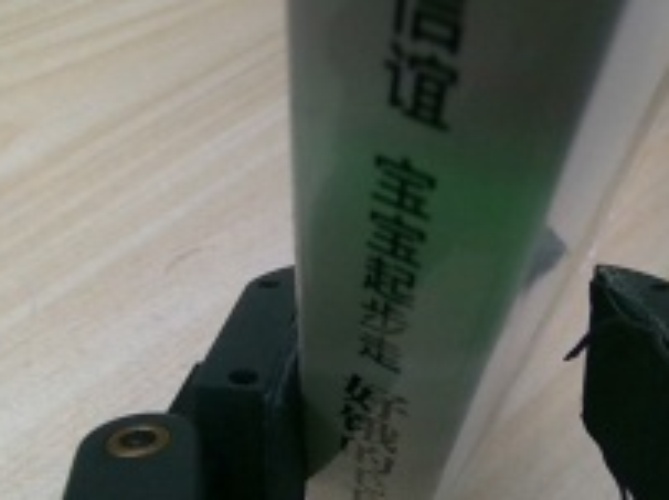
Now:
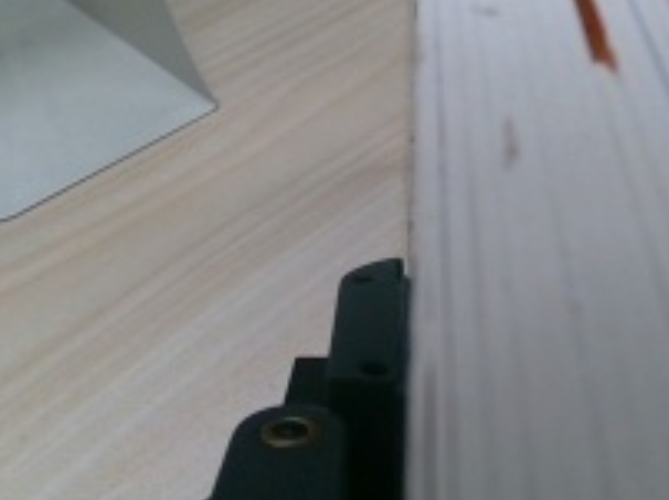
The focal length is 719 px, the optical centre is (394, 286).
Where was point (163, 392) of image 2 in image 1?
[252, 160]
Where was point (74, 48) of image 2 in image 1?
out of view
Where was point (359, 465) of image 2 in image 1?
on the gripper
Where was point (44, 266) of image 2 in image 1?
[123, 40]
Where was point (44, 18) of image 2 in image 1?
out of view
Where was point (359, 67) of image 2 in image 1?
out of view
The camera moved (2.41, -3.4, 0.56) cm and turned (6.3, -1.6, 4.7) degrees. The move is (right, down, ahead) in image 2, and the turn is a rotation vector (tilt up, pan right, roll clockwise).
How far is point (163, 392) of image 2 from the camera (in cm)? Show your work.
In image 1: (252, 160)
Lens distortion: small
Without the rotation = (252, 160) rotated by (-6.3, 1.6, -4.7) degrees = (268, 252)
Parallax in y = 252 - 392 = -140 px
Pixels from centre = 252 - 286 = -34 px
Depth = (focal length * move down - pixels from centre * move ahead) / parallax = (719 * (-3.4) - (-34) * 0.56) / (-140) = (-2444.6 - (-19.04)) / (-140) = -2425.56 / (-140) = 17.3 cm
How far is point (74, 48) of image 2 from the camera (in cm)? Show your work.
In image 1: out of view, so can't triangulate
Depth ≈ 26.9 cm
